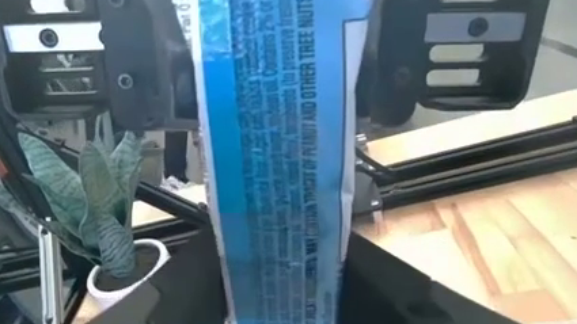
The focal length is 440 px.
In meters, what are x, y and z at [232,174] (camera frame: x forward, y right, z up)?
(0.075, -0.010, -0.002)

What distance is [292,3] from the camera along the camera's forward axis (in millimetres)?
67

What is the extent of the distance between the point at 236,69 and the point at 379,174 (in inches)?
21.90

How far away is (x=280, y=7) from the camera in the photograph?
0.067 meters

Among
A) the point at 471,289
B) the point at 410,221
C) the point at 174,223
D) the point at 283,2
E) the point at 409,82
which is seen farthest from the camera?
the point at 174,223

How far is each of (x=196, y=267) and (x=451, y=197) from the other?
0.536 metres

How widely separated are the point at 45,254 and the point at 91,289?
127mm

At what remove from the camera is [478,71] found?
15.1 cm

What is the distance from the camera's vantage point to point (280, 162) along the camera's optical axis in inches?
2.93

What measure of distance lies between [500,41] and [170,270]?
5.10 inches

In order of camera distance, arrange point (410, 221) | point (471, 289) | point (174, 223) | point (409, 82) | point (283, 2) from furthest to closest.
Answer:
1. point (174, 223)
2. point (410, 221)
3. point (471, 289)
4. point (409, 82)
5. point (283, 2)

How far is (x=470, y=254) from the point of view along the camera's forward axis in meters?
0.473

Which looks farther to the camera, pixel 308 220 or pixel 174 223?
pixel 174 223

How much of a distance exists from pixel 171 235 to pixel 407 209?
32.1cm

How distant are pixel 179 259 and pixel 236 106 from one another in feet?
0.101

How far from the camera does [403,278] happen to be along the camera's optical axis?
0.251 ft

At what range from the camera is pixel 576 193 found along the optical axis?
513 millimetres

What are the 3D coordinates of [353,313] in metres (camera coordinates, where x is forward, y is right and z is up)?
(0.088, 0.013, -0.030)

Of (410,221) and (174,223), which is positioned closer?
(410,221)

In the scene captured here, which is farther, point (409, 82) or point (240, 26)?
point (409, 82)

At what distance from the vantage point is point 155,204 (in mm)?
550

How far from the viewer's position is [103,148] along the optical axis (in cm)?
39.5

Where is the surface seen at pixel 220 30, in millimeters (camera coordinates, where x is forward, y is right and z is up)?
(67, -11, 20)
